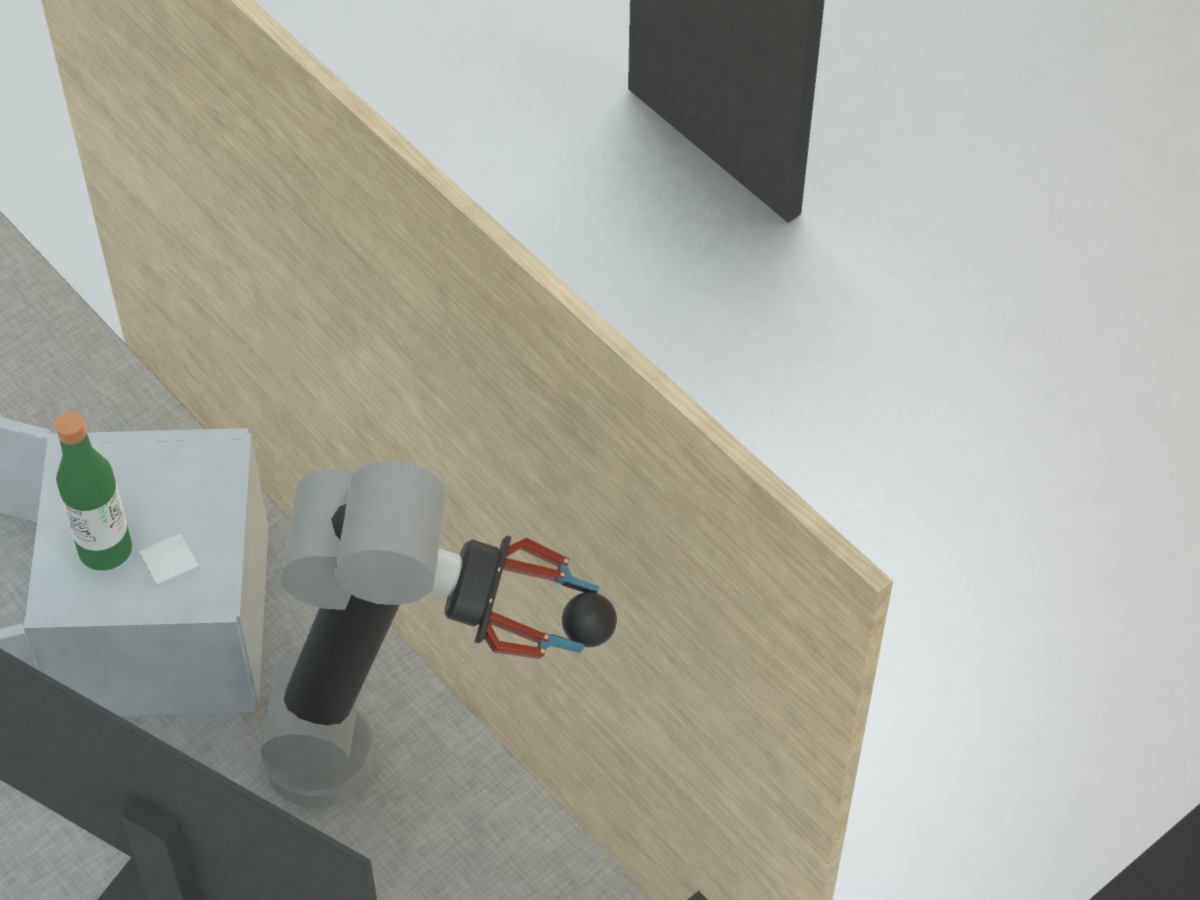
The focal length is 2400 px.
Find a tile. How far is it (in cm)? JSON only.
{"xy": [169, 560], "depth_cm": 265.1}
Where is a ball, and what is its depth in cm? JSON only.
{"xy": [589, 619], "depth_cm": 242.4}
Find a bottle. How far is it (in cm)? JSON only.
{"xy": [90, 498], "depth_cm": 254.2}
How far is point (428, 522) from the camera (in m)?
2.324
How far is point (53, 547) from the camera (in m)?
2.668
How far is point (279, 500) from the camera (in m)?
3.636
